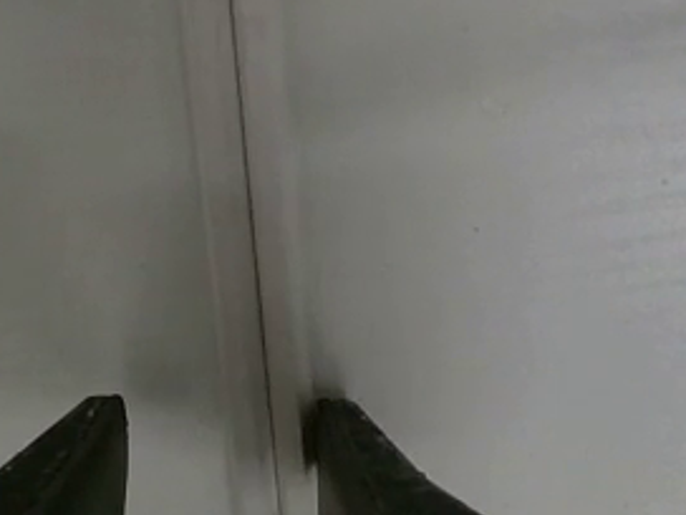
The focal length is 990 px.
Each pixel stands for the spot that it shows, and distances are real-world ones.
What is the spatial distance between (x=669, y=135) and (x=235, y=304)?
0.062 meters

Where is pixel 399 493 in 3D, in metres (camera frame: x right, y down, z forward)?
(0.006, 0.024, 0.102)

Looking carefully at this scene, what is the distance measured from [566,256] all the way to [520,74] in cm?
2.5

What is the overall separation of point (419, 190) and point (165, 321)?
4.3cm

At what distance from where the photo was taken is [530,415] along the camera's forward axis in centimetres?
14.6

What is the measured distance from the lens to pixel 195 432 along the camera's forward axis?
15.4cm

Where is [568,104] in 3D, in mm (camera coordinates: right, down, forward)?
(27, -18, 124)

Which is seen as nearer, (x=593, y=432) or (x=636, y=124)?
(x=636, y=124)

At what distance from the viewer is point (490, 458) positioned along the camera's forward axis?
15.0 centimetres

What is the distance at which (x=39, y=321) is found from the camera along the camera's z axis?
0.483 feet

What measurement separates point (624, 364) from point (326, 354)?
41 mm

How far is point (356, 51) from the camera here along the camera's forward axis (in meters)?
0.123

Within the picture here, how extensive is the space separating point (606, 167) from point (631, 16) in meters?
0.019

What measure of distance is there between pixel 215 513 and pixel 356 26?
84 millimetres

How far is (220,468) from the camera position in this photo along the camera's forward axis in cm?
15.7

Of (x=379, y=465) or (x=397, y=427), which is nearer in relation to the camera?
(x=379, y=465)

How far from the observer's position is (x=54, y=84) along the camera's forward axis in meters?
0.129

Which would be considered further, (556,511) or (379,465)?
(556,511)

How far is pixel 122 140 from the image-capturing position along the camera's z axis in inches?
5.19

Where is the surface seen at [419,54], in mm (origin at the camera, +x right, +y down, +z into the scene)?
(9, -24, 123)

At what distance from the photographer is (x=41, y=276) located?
0.143 meters
